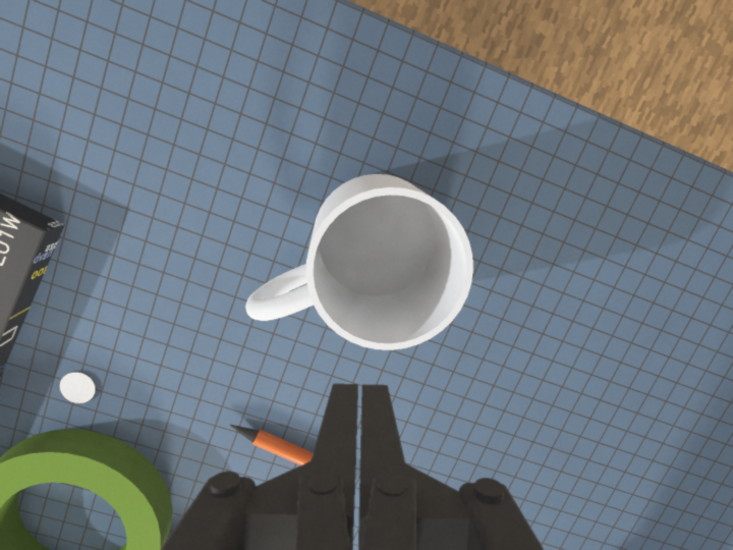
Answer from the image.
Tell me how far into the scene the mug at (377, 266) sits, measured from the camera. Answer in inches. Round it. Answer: The estimated depth of the mug at (377, 266) from the camera is 12 inches.
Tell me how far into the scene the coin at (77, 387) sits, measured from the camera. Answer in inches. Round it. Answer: The estimated depth of the coin at (77, 387) from the camera is 12 inches.
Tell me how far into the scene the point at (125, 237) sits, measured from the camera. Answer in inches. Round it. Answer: The estimated depth of the point at (125, 237) from the camera is 11 inches.
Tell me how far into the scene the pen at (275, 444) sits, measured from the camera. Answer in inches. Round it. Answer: The estimated depth of the pen at (275, 444) from the camera is 13 inches.
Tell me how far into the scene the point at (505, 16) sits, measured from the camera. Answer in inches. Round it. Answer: The estimated depth of the point at (505, 16) from the camera is 45 inches.
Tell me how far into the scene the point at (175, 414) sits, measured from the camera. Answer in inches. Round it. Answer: The estimated depth of the point at (175, 414) from the camera is 13 inches.
